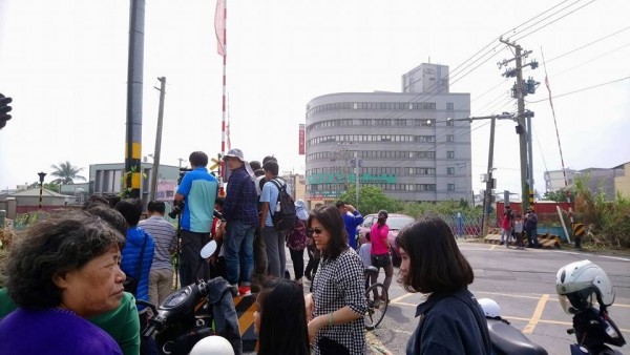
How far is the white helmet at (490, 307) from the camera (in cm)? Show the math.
Edge pixels: (477, 299), (500, 316)
Real size ≈ 20.1 cm
Apparent size = sqrt((500 - 477)^2 + (316 - 299)^2) = 29 px
Focal length ≈ 440 px
Distance = focal length * real size / apparent size = 440 * 20.1 / 29 = 305.0 cm
